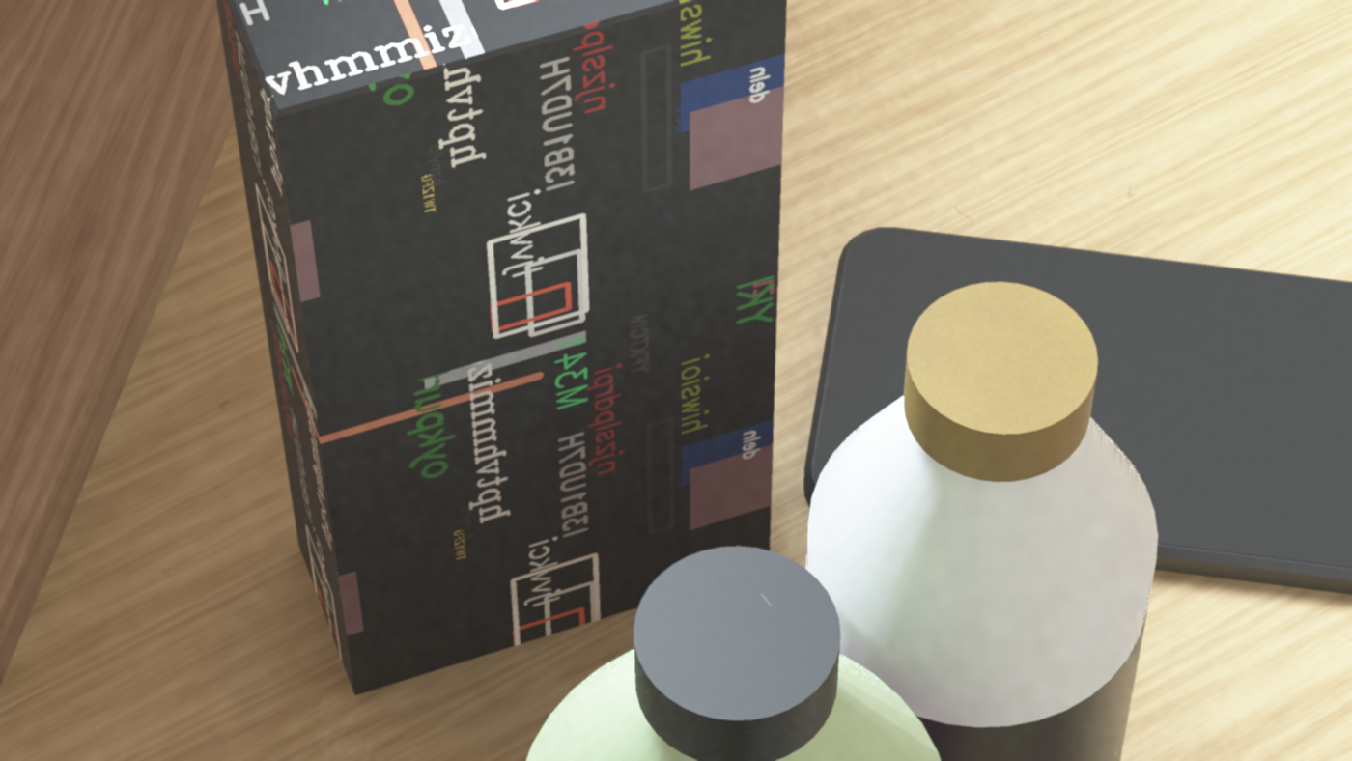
**How far is the bottle seen at (x=993, y=537) from where the picture was taken?**
The bottle seen at (x=993, y=537) sits about 23.3 inches away.

**Depth to point (x=566, y=492), please.**
That's 27.6 inches.

**How far is point (x=147, y=432) from where the picture was taken?**
30.3 inches from the camera.

**What's the range from the camera to point (x=866, y=673)?**
Estimated at 23.1 inches.

**Give me the depth of point (x=782, y=287).**
It's roughly 31.1 inches from the lens.

**Give me the range from the camera to point (x=29, y=189).**
Around 31.0 inches.

